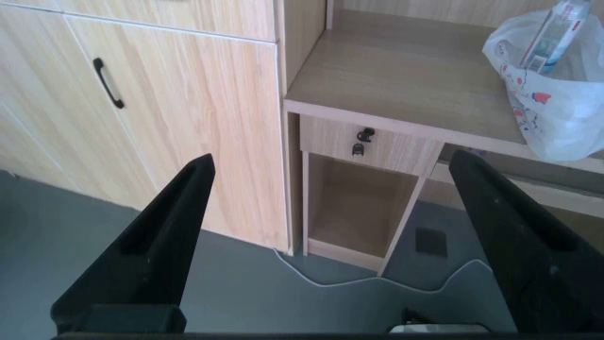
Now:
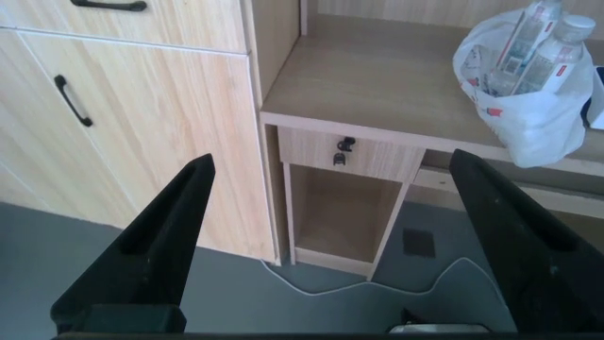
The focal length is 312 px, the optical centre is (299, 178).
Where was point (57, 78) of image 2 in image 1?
[95, 61]
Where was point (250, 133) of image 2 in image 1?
[273, 120]
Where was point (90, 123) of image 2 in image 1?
[121, 105]
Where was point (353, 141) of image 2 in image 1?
[372, 132]
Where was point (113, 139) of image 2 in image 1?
[142, 121]
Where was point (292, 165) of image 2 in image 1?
[311, 154]
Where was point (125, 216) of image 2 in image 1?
[146, 199]
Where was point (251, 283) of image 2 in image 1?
[263, 271]
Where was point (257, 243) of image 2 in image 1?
[271, 231]
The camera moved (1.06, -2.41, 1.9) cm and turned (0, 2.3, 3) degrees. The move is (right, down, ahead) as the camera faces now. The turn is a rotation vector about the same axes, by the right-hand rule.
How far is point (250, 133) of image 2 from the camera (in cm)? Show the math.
In image 1: (273, 120)
Lens distortion: small
Without the rotation = (273, 120) rotated by (0, -2.3, -3) degrees = (257, 122)
Parallax in y = 122 - 133 = -11 px
Pixels from centre = 122 - 178 = -56 px
Depth = (focal length * move down - pixels from centre * move ahead) / parallax = (312 * (-2.41) - (-56) * 1.9) / (-11) = (-751.92 - (-106.4)) / (-11) = -645.52 / (-11) = 58.7 cm
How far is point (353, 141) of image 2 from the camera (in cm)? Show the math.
In image 1: (372, 132)
Lens distortion: small
Without the rotation = (372, 132) rotated by (0, -2.3, -3) degrees = (356, 129)
Parallax in y = 129 - 141 = -12 px
Pixels from centre = 129 - 178 = -49 px
Depth = (focal length * move down - pixels from centre * move ahead) / parallax = (312 * (-2.41) - (-49) * 1.9) / (-12) = (-751.92 - (-93.1)) / (-12) = -658.82 / (-12) = 54.9 cm
